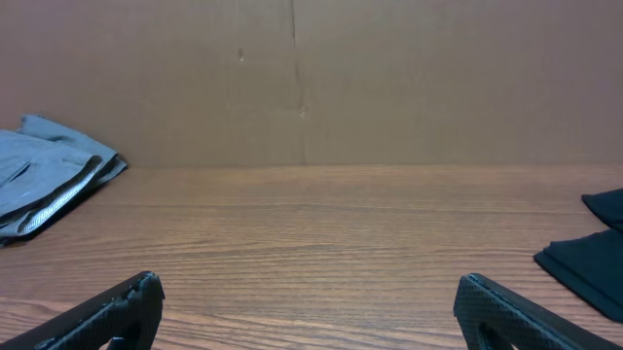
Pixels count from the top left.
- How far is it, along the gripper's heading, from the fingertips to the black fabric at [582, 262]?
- 0.198 m.
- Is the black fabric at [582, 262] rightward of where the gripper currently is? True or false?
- True.
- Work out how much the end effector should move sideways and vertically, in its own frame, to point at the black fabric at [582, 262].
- Right 0.294 m; down 0.156 m.
